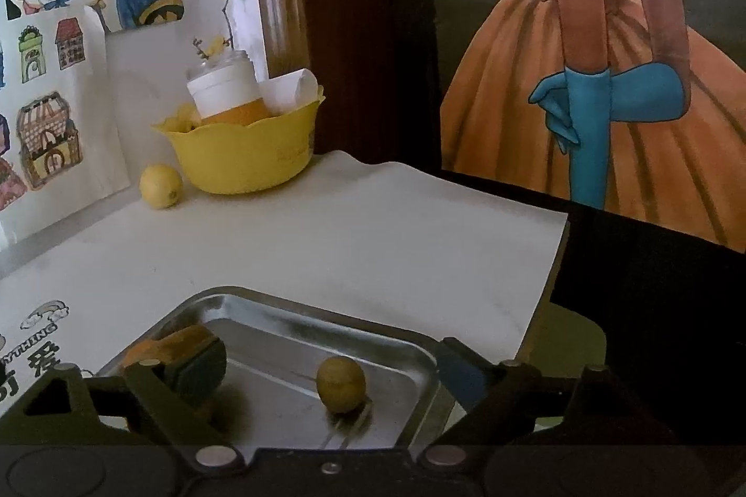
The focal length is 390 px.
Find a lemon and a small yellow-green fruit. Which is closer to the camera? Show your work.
Lemon: pixel (161, 186), depth ≈ 43.8 cm
Small yellow-green fruit: pixel (341, 383), depth ≈ 18.6 cm
Depths: 18.6 < 43.8
Answer: small yellow-green fruit
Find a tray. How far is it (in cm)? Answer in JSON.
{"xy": [327, 315], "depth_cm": 24.3}
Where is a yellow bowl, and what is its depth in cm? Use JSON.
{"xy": [244, 156], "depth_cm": 40.6}
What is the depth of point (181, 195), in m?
0.49
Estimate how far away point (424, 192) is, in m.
0.42
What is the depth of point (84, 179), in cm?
41.8
